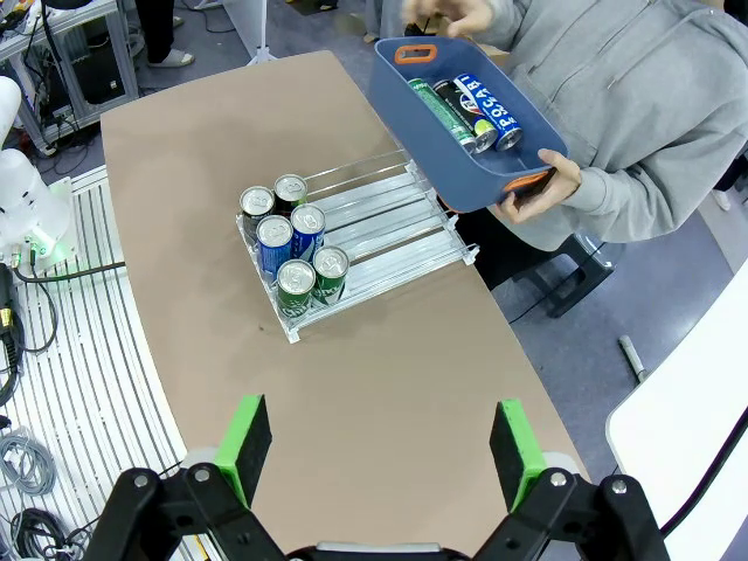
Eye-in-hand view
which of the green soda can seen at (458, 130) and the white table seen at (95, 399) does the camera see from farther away the white table
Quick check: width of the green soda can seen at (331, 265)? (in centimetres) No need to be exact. 4 cm
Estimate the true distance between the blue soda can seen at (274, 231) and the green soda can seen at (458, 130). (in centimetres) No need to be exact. 29 cm
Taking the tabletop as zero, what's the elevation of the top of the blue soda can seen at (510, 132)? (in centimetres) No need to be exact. 28 cm
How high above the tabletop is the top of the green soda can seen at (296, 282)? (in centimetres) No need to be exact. 14 cm
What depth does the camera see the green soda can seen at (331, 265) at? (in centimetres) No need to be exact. 58 cm
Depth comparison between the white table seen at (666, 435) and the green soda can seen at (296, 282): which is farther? the white table
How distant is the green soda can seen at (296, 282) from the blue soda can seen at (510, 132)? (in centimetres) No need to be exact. 37 cm
